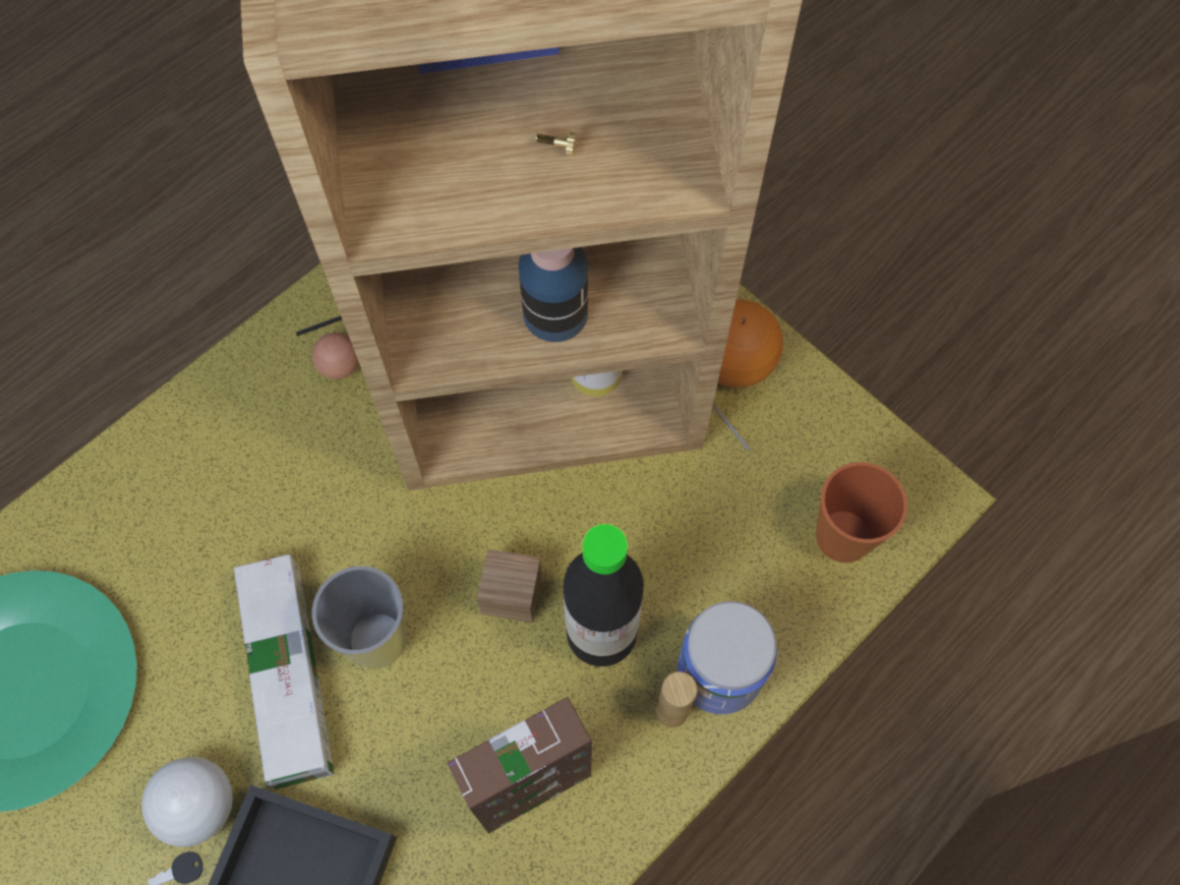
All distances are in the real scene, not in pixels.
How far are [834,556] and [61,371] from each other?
54.68 inches

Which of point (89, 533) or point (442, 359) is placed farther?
point (89, 533)

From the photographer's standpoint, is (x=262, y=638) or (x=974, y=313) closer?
(x=262, y=638)

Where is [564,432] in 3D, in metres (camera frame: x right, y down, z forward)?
(-0.022, -0.009, 1.080)

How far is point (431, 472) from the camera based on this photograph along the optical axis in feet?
3.493

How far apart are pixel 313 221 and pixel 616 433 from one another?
1.472 feet

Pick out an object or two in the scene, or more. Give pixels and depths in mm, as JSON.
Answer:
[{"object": "jar", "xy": [728, 656], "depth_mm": 913}, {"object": "bolt", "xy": [560, 142], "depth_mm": 754}]

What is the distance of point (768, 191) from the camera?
6.750ft

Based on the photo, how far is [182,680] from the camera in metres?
1.008

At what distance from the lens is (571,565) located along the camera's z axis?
89.2cm

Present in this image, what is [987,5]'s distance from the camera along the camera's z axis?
221.9 cm

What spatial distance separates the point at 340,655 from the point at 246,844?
0.536 feet

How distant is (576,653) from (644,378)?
0.853 feet

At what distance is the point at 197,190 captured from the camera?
2.058 metres

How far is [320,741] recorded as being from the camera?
0.951m

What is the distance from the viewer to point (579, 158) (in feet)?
2.495

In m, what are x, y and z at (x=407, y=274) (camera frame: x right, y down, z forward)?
(-0.141, -0.130, 0.936)

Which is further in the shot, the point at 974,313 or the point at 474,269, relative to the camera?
the point at 974,313
